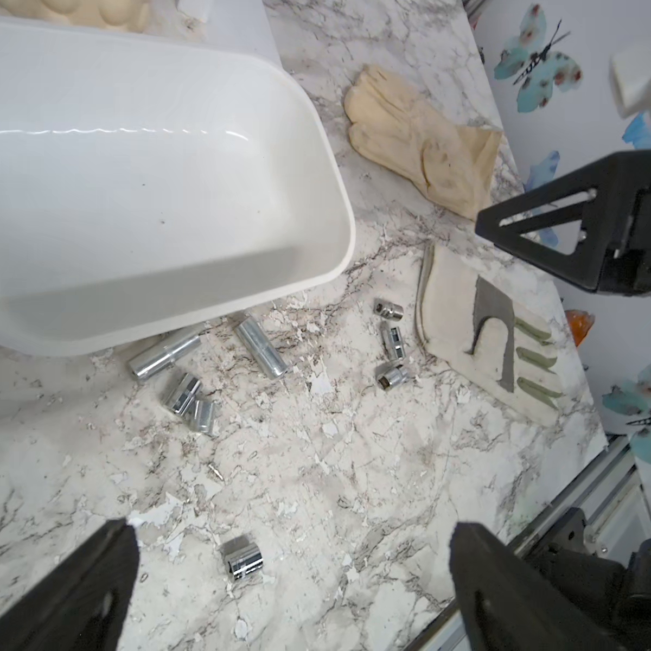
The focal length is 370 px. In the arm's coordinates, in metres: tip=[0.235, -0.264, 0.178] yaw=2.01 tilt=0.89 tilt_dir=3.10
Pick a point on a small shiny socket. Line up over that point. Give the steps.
Small shiny socket: pixel (386, 308)
Spot straight below the gripper: (159, 485)
Offset right in the image ≈ 0.202 m
Offset up in the image ≈ 0.148 m
Image right, in the arm's axes = (cos(yaw), sin(yaw)) = (cos(2.01), sin(2.01)) = (-0.425, 0.905)
Image up, in the arm's axes = (-sin(yaw), cos(yaw)) = (-0.905, -0.425)
Move = offset right × image right + offset up × image up = 0.202 × (-0.425, 0.905) + 0.148 × (-0.905, -0.425) = (-0.220, 0.120) m
Goal = tip + move = (0.235, -0.264) + (-0.220, 0.120) = (0.015, -0.144) m
Distance to move = √((-0.220)² + 0.120²) = 0.251 m
Lined up before moving (within 0.02 m)? 0.251 ≥ 0.02, so no
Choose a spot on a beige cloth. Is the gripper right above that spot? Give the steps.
Beige cloth: pixel (401, 134)
Spot straight below the gripper: (159, 485)
Offset right in the image ≈ 0.231 m
Offset up in the image ≈ 0.351 m
Image right, in the arm's axes = (cos(yaw), sin(yaw)) = (cos(2.01), sin(2.01)) = (-0.425, 0.905)
Image up, in the arm's axes = (-sin(yaw), cos(yaw)) = (-0.905, -0.425)
Move = offset right × image right + offset up × image up = 0.231 × (-0.425, 0.905) + 0.351 × (-0.905, -0.425) = (-0.416, 0.060) m
Goal = tip + move = (0.235, -0.264) + (-0.416, 0.060) = (-0.181, -0.204) m
Distance to move = √((-0.416)² + 0.060²) = 0.420 m
Lined up (within 0.02 m)? 0.420 ≥ 0.02, so no
